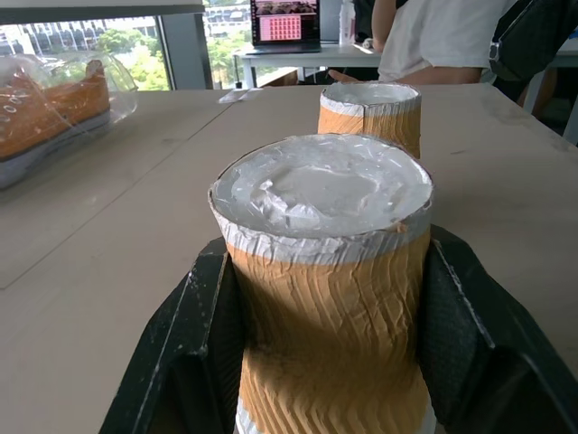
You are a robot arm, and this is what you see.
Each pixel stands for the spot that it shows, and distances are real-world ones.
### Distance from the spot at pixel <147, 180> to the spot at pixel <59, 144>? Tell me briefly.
Close to 4.5 in.

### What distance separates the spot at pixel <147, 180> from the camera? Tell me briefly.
The camera is 11.7 in from the spot at pixel <147, 180>.

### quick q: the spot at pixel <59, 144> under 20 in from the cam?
yes

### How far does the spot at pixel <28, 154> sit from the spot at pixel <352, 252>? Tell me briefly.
Just about 13.2 in.

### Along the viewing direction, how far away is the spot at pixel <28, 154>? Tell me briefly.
It's roughly 11.7 in from the lens.

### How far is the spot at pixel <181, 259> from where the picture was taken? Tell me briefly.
The camera is 7.8 in from the spot at pixel <181, 259>.

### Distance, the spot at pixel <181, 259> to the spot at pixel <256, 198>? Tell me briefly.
Somewhere around 5.3 in.

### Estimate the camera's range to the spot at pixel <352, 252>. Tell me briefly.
About 2.5 in.

